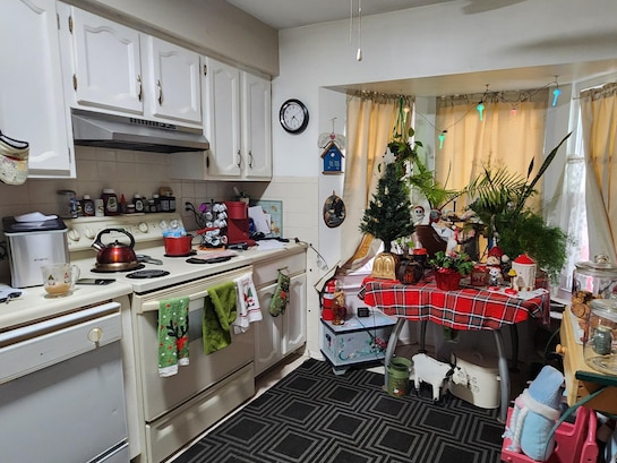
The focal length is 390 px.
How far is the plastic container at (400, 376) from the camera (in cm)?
242.8
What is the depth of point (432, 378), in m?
2.383
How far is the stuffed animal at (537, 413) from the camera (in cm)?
138.3
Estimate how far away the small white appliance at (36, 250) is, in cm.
164.1
